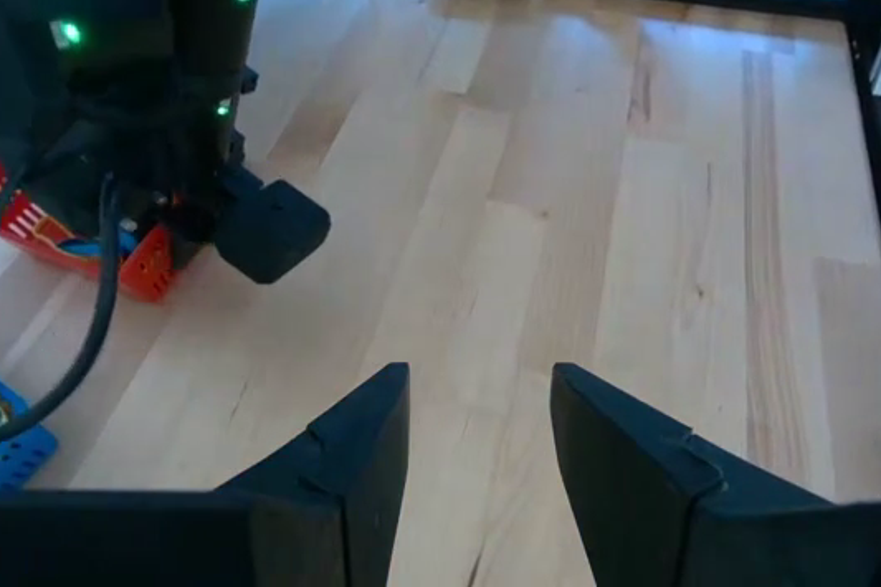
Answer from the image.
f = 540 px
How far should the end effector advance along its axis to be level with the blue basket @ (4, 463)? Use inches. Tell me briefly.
5.5 in more.
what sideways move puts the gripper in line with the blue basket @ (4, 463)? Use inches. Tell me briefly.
Approximately 9.4 in to the left.
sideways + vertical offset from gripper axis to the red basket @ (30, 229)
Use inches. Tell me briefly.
Go 11.1 in to the left and 1.0 in down.
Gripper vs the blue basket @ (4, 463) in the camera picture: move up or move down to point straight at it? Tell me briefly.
Shift down, then it points at the blue basket @ (4, 463).
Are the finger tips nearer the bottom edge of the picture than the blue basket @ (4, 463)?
No.
